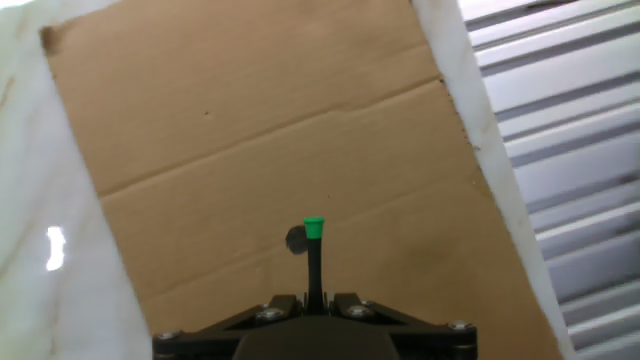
<question>Estimate depth: the surface at (528, 281). Report lengths in cm.</question>
<answer>35.7 cm</answer>
<question>Please give distance of the surface at (161, 260) from the surface at (528, 281). Report lengths in cm.</question>
<answer>28.8 cm</answer>
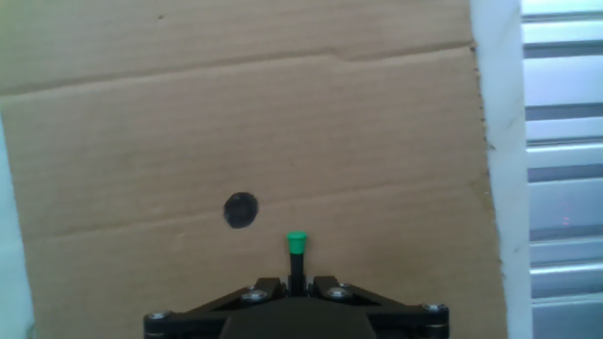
<question>Estimate depth: the brown cardboard sheet at pixel (358, 141). Report lengths in cm.</question>
<answer>23.2 cm</answer>
<question>Please give distance of the surface at (200, 54) from the brown cardboard sheet at pixel (358, 141). Report lengths in cm.</question>
<answer>9.7 cm</answer>
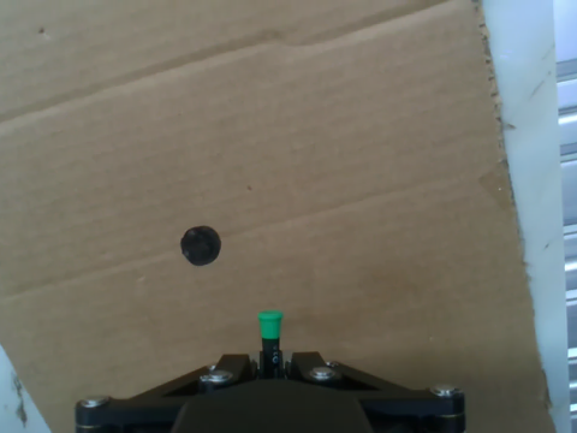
<question>Estimate depth: the white marble tabletop at pixel (523, 72). Report lengths in cm.</question>
<answer>24.9 cm</answer>
<question>Please give distance of the white marble tabletop at pixel (523, 72) from the surface at (73, 36). Report lengths in cm.</question>
<answer>20.3 cm</answer>
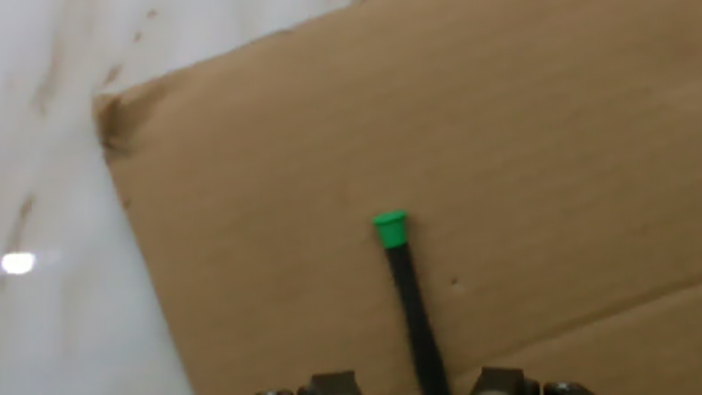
<question>Estimate depth: the thin black green-tipped stick at pixel (410, 295). Report lengths in cm.</question>
<answer>28.9 cm</answer>
<question>Please give distance of the thin black green-tipped stick at pixel (410, 295) from the surface at (20, 48). Report lengths in cm.</question>
<answer>17.4 cm</answer>
